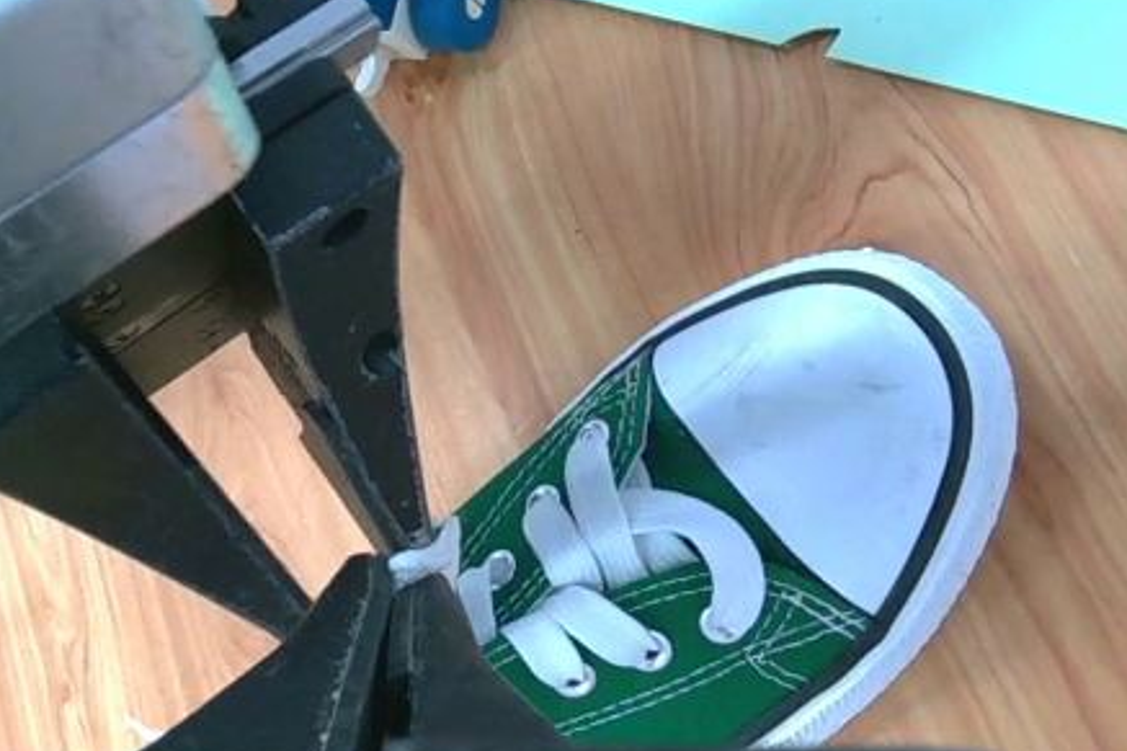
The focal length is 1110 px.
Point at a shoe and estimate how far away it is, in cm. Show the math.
Pixel: (713, 558)
Opposite edges: (617, 363), (894, 677)
Span in the image = √((894 - 617)² + (677 - 363)²) = 419 px
Real span ≈ 8.7 cm
Distance from the camera = focal length × real span / span in the image = 1110 × 8.7 / 419 = 23.0 cm
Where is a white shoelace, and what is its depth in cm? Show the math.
Pixel: (607, 532)
Opposite edges: (521, 660), (651, 486)
Span in the image = √((651 - 521)² + (660 - 486)²) = 217 px
Real span ≈ 4.5 cm
Distance from the camera = focal length × real span / span in the image = 1110 × 4.5 / 217 = 23.0 cm
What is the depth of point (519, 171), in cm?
30.8
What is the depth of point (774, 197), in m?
0.271
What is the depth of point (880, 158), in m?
0.259
